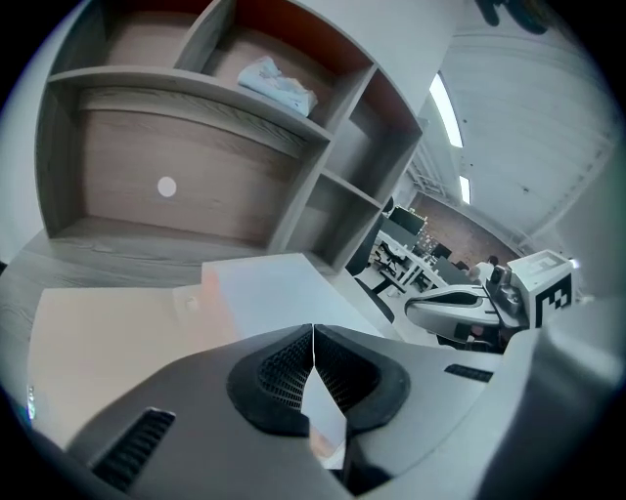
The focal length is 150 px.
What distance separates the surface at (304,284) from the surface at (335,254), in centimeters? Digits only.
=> 27.9
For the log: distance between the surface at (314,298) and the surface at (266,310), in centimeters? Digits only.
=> 10.1
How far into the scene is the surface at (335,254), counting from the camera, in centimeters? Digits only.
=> 55.7
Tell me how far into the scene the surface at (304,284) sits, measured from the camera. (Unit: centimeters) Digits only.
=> 30.7
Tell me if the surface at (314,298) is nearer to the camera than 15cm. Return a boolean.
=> False
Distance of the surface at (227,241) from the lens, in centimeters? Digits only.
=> 39.1
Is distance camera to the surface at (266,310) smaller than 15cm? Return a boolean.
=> False
